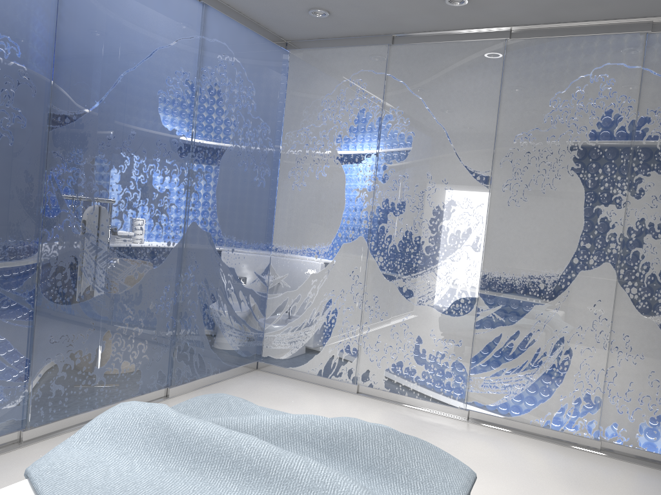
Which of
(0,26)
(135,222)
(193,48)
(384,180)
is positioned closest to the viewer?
(0,26)

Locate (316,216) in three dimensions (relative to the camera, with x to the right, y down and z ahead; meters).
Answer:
(-0.11, -0.25, 4.58)

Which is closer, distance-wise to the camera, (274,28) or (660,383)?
(660,383)

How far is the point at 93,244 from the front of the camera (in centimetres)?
325

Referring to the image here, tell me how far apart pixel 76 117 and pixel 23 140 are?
1.06ft

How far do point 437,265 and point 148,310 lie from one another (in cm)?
203

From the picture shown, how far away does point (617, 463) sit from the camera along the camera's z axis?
139 inches

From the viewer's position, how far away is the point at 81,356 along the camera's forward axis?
3260 mm

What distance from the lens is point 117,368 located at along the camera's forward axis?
11.5ft

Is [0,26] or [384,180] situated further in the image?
[384,180]

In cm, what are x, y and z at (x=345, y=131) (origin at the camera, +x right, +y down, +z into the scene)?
(12, -91, 446)

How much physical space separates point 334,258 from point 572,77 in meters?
2.11

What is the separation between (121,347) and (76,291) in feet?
1.69

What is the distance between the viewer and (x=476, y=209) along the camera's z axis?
13.2ft

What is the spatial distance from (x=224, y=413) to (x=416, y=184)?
96.2 inches

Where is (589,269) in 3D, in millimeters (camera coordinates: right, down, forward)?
(1681, 144, 3713)

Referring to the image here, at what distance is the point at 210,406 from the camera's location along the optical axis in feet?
7.86

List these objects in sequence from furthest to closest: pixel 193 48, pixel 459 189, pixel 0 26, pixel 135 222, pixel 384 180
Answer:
pixel 384 180 > pixel 459 189 > pixel 193 48 > pixel 135 222 > pixel 0 26

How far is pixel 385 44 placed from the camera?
14.1ft

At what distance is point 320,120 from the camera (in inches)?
180

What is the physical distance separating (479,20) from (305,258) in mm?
2159

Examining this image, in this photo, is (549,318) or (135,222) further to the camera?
(549,318)

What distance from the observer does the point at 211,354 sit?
427 centimetres
